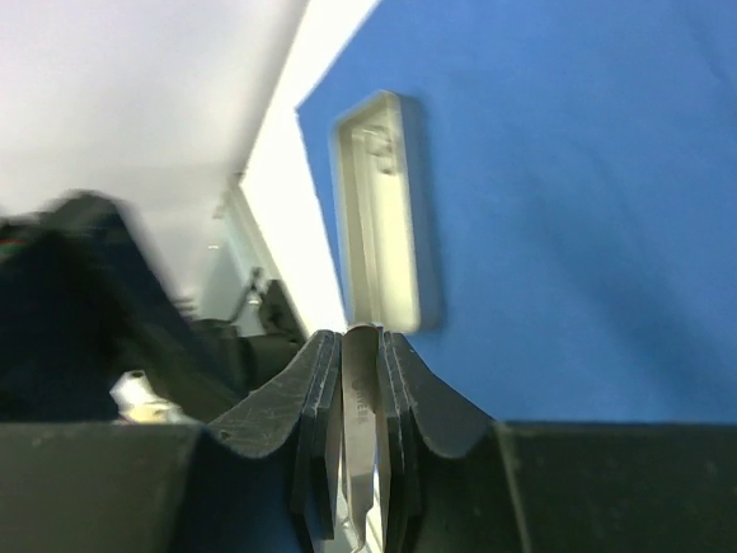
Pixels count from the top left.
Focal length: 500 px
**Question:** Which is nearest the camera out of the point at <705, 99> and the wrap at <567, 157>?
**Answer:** The point at <705, 99>.

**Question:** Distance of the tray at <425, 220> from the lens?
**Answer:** 406 mm.

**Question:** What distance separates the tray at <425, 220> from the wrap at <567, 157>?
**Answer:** 124 mm.

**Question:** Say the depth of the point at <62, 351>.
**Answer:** 164 mm.

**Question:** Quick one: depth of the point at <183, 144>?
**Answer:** 652 mm.

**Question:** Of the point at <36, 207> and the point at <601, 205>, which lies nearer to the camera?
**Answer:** The point at <601, 205>.

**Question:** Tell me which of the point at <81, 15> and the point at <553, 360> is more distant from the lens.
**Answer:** The point at <81, 15>.

